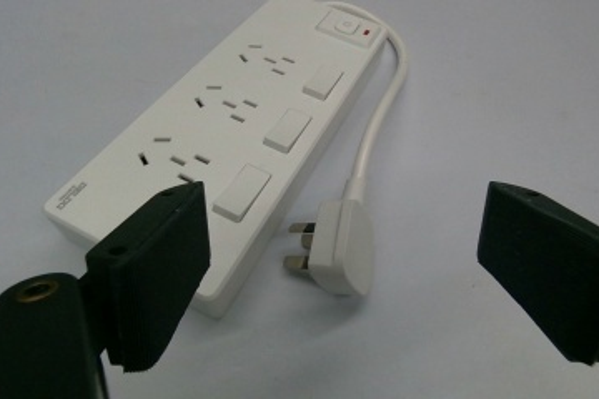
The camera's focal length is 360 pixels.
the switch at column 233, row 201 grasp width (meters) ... 0.013
